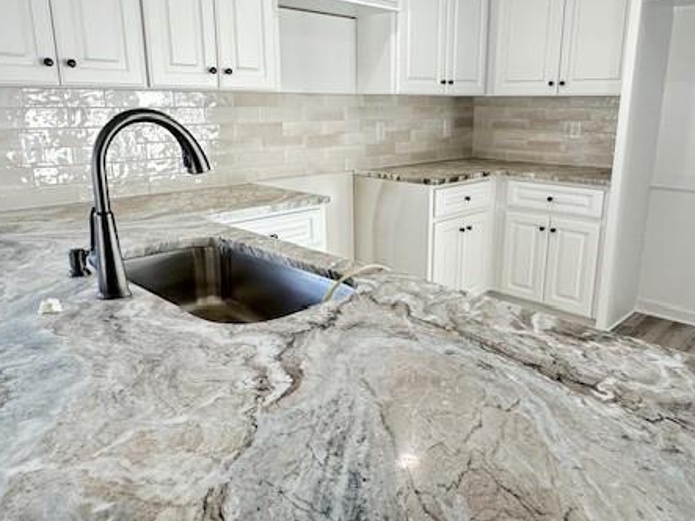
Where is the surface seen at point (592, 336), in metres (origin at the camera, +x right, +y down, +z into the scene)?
(0.44, 0.14, 0.92)

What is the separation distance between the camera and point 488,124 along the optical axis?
403 cm

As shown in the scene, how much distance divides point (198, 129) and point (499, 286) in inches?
84.8

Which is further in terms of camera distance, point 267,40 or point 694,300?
point 694,300

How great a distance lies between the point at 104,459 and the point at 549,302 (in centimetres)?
313

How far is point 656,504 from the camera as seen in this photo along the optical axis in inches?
21.0

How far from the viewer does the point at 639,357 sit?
84 cm

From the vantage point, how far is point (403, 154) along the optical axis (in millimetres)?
3669

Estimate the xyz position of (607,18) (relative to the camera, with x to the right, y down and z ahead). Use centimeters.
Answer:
(154, -143, 298)

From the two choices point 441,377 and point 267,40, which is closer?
point 441,377

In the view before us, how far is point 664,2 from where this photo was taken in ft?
9.10

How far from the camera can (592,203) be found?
3.01 m

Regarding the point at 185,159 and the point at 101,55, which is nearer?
the point at 185,159

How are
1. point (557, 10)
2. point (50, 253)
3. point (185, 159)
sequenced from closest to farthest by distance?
point (185, 159) → point (50, 253) → point (557, 10)

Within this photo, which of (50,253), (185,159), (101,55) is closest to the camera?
(185,159)

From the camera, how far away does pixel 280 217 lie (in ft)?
8.00

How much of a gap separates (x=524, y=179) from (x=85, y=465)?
10.2 feet

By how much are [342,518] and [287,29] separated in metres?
2.80

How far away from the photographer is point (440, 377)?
0.79 meters

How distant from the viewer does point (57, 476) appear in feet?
2.00

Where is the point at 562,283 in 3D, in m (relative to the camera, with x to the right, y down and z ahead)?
(1.35, 0.14, 3.24)

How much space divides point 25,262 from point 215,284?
505mm

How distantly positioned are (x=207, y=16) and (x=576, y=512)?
2.36 meters
